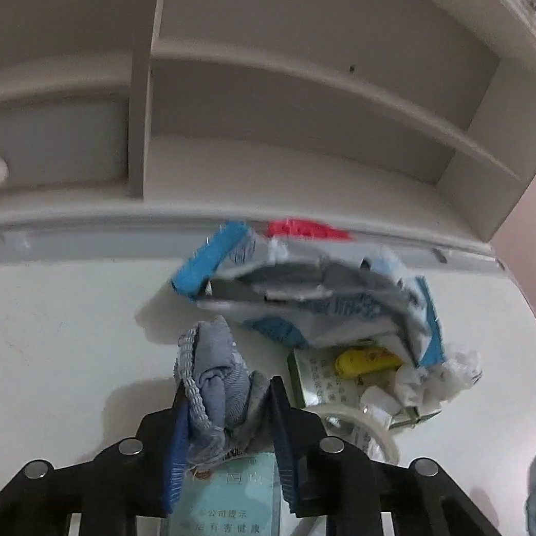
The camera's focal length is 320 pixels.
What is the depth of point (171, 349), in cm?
17.3
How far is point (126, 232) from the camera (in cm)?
23.4
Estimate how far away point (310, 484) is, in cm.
6.9
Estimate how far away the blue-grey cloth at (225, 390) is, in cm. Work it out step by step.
Actual span ≈ 3.1 cm
Edge pixels: (186, 396), (268, 384)
Span in the image = √((268 - 186)² + (396 - 384)²) = 83 px
Distance from the camera = focal length · actual span / span in the image = 320 · 3.1 / 83 = 12.0 cm
